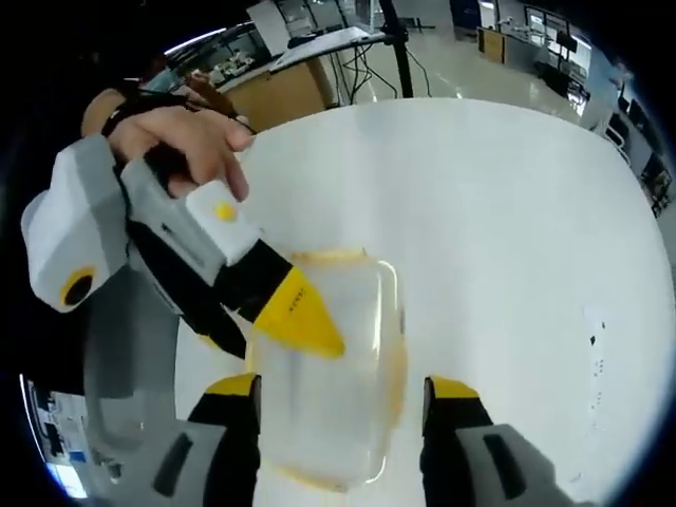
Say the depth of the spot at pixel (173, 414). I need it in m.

0.226 metres

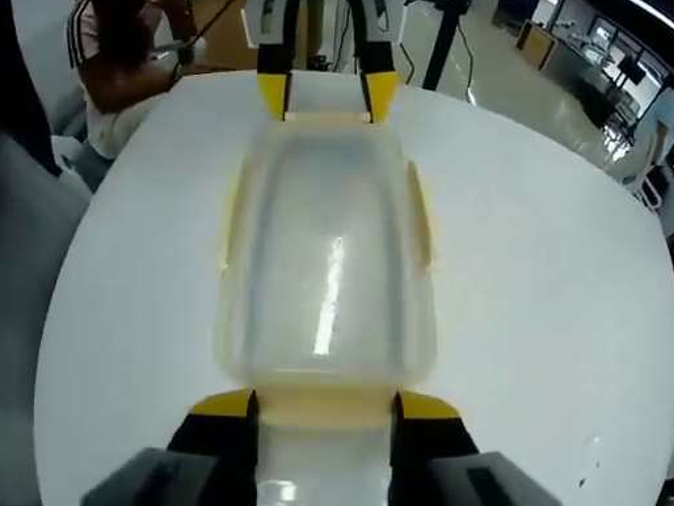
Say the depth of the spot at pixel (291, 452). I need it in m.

0.148 metres

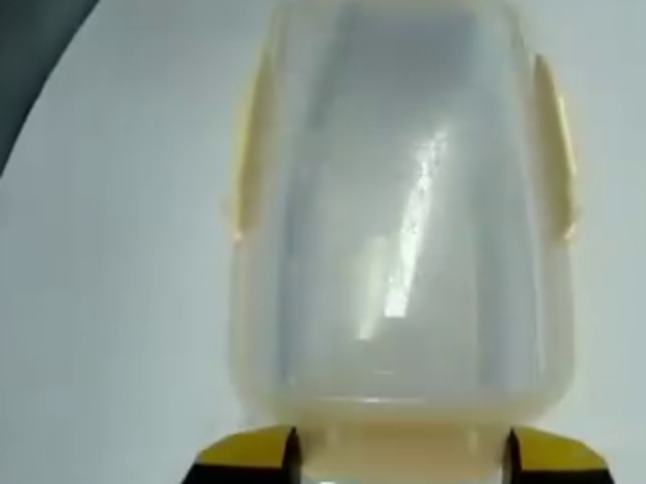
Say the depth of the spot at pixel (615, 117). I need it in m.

0.223 metres

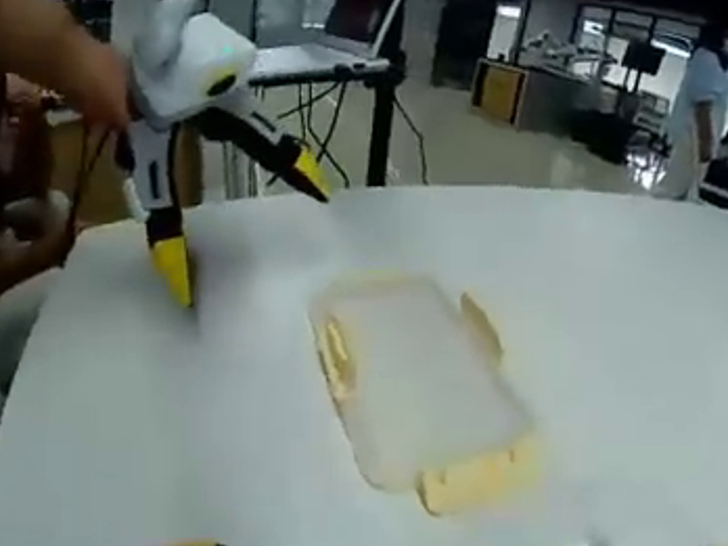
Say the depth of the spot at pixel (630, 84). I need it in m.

4.072 metres

